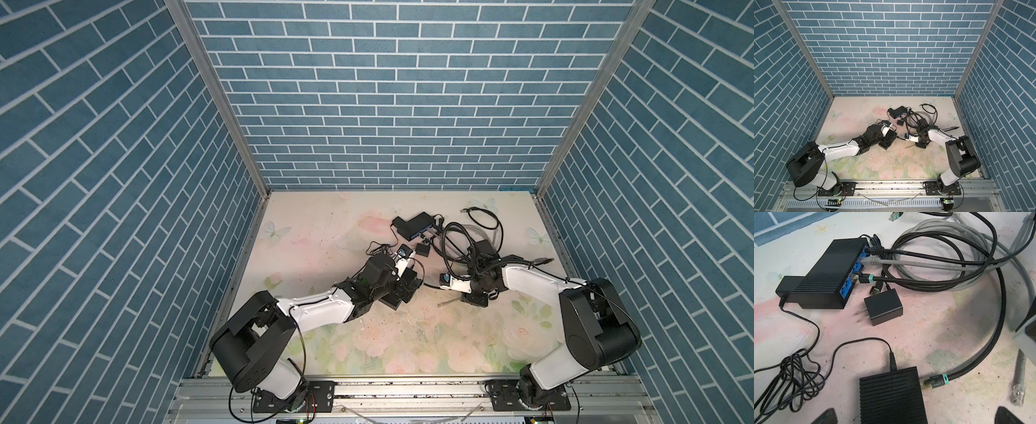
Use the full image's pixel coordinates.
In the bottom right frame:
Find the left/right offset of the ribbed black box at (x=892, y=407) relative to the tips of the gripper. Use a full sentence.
For the fingers to line up with the ribbed black box at (x=892, y=407), the hand should shift 2.1 cm to the left.
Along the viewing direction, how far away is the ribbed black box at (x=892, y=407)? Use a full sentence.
From the lens, the ribbed black box at (x=892, y=407) is about 16.7 cm away.
